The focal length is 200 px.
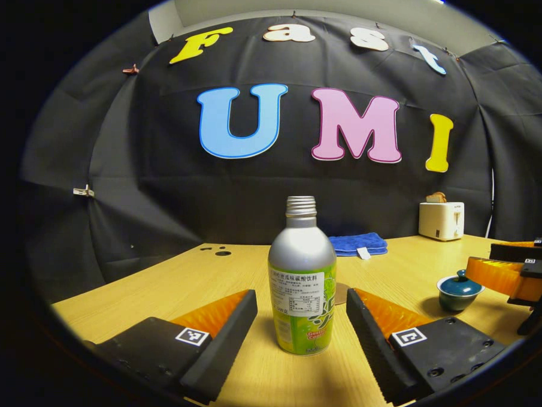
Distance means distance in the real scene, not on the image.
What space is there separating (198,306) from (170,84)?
0.860 metres

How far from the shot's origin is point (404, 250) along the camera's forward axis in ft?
1.625

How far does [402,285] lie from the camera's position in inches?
11.09

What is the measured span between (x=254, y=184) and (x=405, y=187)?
59.1cm

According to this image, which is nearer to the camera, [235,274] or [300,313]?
[300,313]

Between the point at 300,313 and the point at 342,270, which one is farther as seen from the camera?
the point at 342,270

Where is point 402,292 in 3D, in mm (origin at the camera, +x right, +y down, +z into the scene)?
(231, 189, 251)

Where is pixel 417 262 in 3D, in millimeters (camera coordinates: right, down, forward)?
(379, 183, 375)

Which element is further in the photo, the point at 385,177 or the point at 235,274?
the point at 385,177

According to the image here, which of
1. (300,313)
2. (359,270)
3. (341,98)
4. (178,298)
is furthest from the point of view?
(341,98)

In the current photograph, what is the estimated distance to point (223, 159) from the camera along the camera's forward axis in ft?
2.056

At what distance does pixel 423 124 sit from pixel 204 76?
0.921 m

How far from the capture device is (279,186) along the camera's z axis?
0.644 meters

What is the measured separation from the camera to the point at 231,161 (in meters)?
0.628

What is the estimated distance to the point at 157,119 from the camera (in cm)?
59.4

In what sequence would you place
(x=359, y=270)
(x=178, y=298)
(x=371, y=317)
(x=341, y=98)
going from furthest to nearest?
1. (x=341, y=98)
2. (x=359, y=270)
3. (x=178, y=298)
4. (x=371, y=317)

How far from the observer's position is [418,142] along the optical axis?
22.33 inches

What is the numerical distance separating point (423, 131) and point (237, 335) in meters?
0.904

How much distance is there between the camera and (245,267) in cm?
49.1

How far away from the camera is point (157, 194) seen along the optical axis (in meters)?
0.649

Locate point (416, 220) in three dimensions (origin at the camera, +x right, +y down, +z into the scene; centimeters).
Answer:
(62.6, 8.8, 65.4)

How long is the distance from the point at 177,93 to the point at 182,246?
0.681m

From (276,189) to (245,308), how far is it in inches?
21.61
